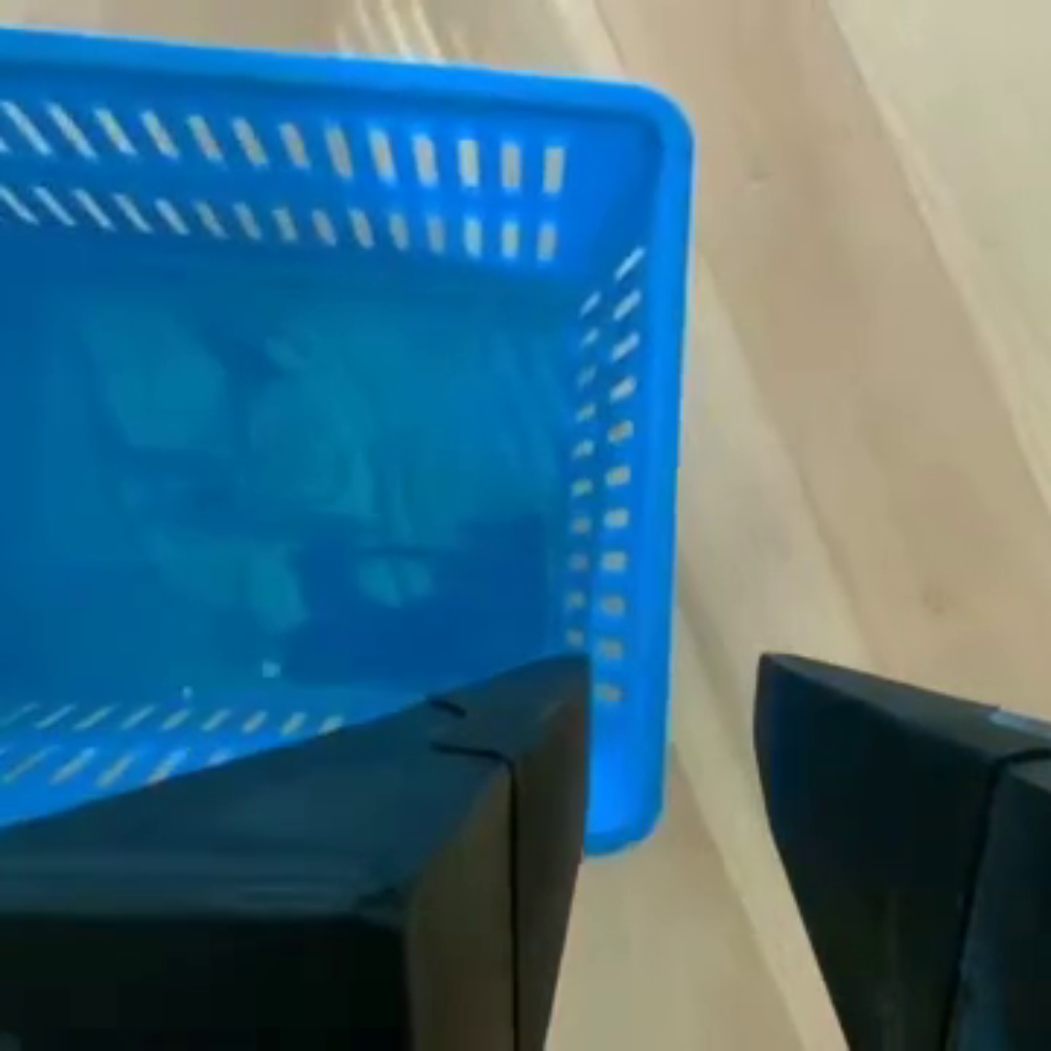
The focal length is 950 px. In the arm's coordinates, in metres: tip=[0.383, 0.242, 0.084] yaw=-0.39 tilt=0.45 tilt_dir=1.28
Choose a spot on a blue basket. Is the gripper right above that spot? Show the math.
Blue basket: at (164, 378)
Spot straight below the gripper: (671, 688)
Offset right in the image ≈ -0.100 m
Offset up in the image ≈ 0.058 m
Image right, in the arm's axes = (cos(yaw), sin(yaw)) = (cos(-0.39), sin(-0.39)) = (0.925, -0.380)
Image up, in the arm's axes = (-sin(yaw), cos(yaw)) = (0.380, 0.925)
Move = offset right · image right + offset up · image up = -0.100 · (0.925, -0.380) + 0.058 · (0.380, 0.925) = (-0.070, 0.092) m
Goal = tip + move = (0.383, 0.242) + (-0.070, 0.092) = (0.313, 0.334) m
Distance to move = √((-0.070)² + 0.092²) = 0.116 m
Lined up (within 0.02 m)? 0.116 ≥ 0.02, so no
